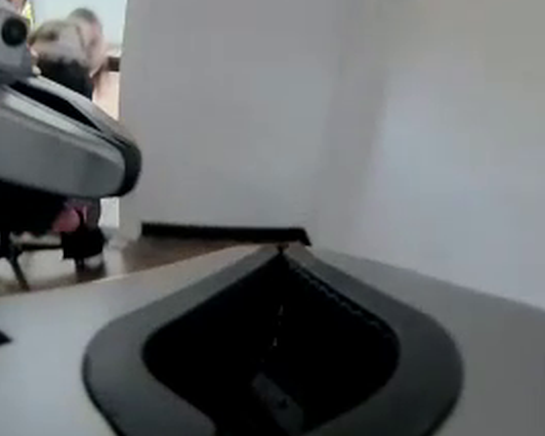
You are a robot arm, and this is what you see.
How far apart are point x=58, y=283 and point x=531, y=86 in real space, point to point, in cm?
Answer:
about 180.3 centimetres
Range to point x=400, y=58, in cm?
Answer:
about 83.1 centimetres
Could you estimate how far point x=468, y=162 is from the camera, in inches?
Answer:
about 25.1 inches
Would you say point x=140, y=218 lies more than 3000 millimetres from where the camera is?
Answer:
no
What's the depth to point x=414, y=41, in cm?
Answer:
about 75.2 centimetres
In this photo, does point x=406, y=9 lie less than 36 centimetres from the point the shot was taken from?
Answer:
no
